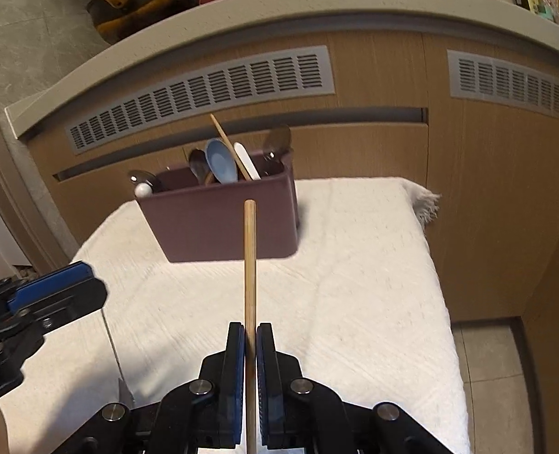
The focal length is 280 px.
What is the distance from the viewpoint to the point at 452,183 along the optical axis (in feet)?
1.457

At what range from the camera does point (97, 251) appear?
0.416 m

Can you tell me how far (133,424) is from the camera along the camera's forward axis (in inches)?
2.22

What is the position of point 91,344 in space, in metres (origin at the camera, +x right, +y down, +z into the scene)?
(-0.218, 0.133, 0.253)

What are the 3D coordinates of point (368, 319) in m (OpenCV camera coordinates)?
(0.084, 0.083, 0.242)

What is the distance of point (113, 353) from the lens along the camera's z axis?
242 millimetres

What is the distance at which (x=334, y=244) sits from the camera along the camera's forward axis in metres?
0.337

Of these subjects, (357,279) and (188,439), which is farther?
(357,279)

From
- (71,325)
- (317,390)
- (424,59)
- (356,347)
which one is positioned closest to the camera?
(317,390)

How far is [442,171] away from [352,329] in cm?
35.9

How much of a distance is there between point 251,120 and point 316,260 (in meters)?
0.279

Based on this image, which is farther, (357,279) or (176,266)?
(176,266)

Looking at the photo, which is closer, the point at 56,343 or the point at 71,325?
the point at 56,343

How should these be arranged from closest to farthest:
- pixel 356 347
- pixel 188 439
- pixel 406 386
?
pixel 188 439 < pixel 406 386 < pixel 356 347

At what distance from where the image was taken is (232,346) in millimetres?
97

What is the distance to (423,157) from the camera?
0.433m

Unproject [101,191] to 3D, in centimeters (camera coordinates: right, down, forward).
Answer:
(-43.5, -10.0, 59.7)

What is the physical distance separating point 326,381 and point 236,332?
0.132 meters

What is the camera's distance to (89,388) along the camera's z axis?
0.204 m

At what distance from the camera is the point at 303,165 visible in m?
0.488

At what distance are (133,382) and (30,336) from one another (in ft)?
0.534

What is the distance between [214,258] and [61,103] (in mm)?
512
